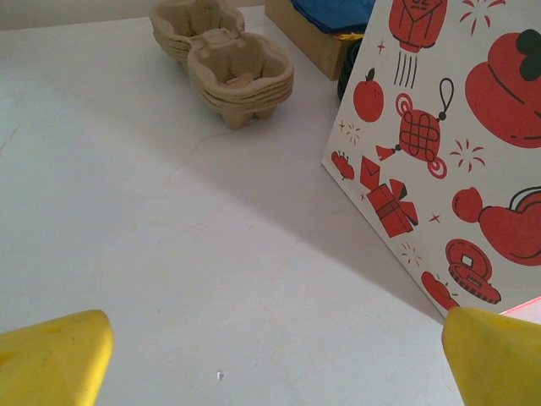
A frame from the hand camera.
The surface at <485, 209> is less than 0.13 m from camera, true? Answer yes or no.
No.
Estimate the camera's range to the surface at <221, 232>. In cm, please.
Around 32 cm.
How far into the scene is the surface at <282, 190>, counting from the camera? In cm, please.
Roughly 35 cm from the viewpoint.
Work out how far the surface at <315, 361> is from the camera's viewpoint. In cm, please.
Estimated at 26 cm.
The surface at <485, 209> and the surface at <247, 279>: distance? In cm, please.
19 cm or so.
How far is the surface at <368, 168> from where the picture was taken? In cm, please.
Close to 30 cm.
